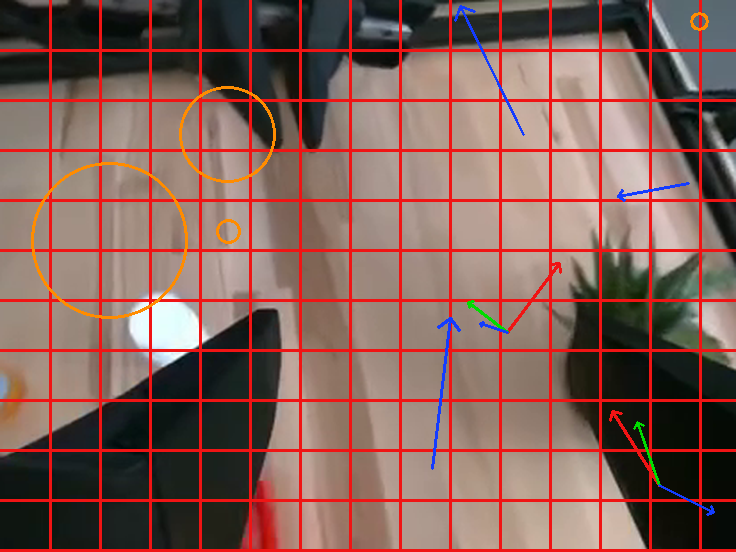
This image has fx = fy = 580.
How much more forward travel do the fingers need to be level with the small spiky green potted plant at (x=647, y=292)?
About 21.6 cm.
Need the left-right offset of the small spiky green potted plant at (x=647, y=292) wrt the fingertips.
Right by 15.0 cm.
